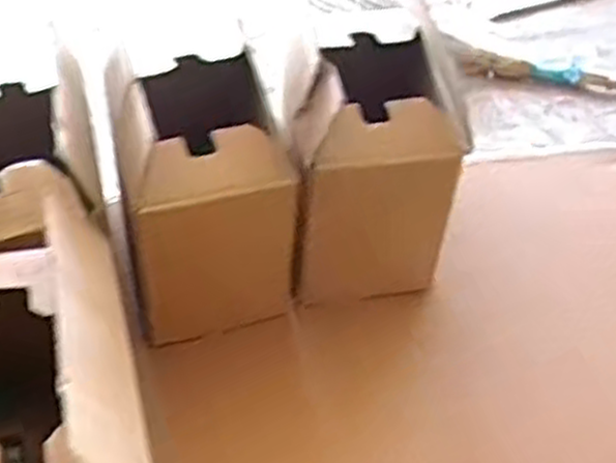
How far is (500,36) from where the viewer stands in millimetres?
2830

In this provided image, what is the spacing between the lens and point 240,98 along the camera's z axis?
0.75 metres

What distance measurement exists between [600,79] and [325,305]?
6.743 feet

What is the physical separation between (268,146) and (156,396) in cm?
23.5

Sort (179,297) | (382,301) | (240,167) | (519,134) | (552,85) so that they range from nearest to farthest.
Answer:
(240,167) < (179,297) < (382,301) < (519,134) < (552,85)

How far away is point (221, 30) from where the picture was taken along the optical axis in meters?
2.52

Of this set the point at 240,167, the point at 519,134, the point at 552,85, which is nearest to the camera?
the point at 240,167

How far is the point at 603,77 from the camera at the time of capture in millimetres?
2558

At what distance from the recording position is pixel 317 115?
2.142ft

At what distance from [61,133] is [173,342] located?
0.22m

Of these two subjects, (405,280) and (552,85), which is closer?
(405,280)

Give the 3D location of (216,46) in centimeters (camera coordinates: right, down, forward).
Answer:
(-26.8, -53.6, 244.6)

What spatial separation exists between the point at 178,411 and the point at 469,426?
65.8cm

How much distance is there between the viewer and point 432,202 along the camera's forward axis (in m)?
0.71

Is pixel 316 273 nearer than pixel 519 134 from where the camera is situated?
Yes

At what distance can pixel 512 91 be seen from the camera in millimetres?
2565

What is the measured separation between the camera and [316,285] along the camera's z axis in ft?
2.50

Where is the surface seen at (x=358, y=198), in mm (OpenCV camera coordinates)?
(43, -27, 710)

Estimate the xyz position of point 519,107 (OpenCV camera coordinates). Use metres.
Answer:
(0.620, -0.362, 2.509)

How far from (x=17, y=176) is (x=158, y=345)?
0.19 m

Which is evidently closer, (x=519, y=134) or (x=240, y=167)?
(x=240, y=167)

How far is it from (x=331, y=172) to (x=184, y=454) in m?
0.27

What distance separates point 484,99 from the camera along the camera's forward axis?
7.821ft
